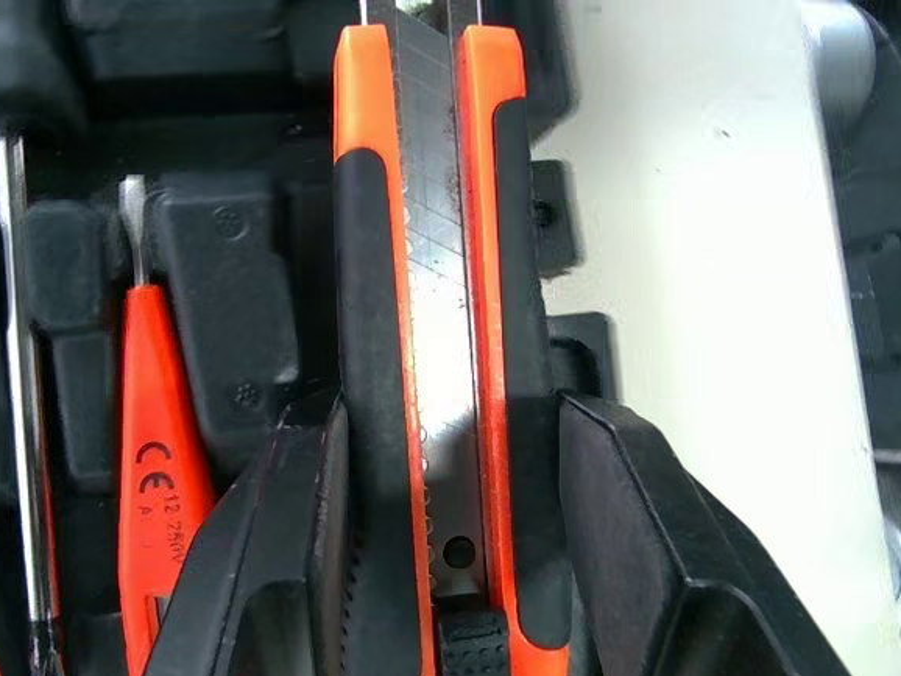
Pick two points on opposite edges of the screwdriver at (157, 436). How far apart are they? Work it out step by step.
Real span ≈ 1.1 cm
Edges: (122, 436), (200, 436)
Apparent span = 200 - 122 = 78 px
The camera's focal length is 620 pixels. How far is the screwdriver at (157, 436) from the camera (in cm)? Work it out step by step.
Depth = focal length · real span / apparent span = 620 · 1.1 / 78 = 8.7 cm
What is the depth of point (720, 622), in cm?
6.0
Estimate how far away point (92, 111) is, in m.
0.11
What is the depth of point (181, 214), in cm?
9.7
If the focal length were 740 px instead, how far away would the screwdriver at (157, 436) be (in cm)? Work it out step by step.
Depth = focal length · real span / apparent span = 740 · 1.1 / 78 = 10.4 cm
